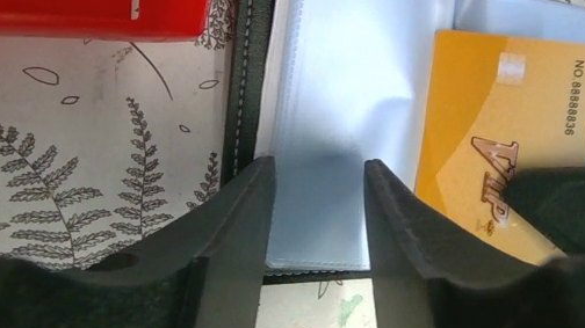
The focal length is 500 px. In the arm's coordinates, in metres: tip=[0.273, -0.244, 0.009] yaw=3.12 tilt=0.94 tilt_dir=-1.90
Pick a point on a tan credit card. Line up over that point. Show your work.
Tan credit card: at (512, 87)
Going straight down, the gripper lands at: (314, 168)
Offset right in the picture ≈ 0.065 m
Offset up in the picture ≈ 0.025 m
Picture right, in the arm's axes = (cos(yaw), sin(yaw)) = (cos(3.12), sin(3.12)) = (-1.000, 0.022)
Picture up, in the arm's axes = (-sin(yaw), cos(yaw)) = (-0.022, -1.000)
Move = offset right × picture right + offset up × picture up = 0.065 × (-1.000, 0.022) + 0.025 × (-0.022, -1.000) = (-0.066, -0.024) m
Goal = tip + move = (0.273, -0.244) + (-0.066, -0.024) = (0.207, -0.268) m
Distance to move = √((-0.066)² + (-0.024)²) = 0.070 m
Lined up already (within 0.02 m)? 0.070 ≥ 0.02, so no
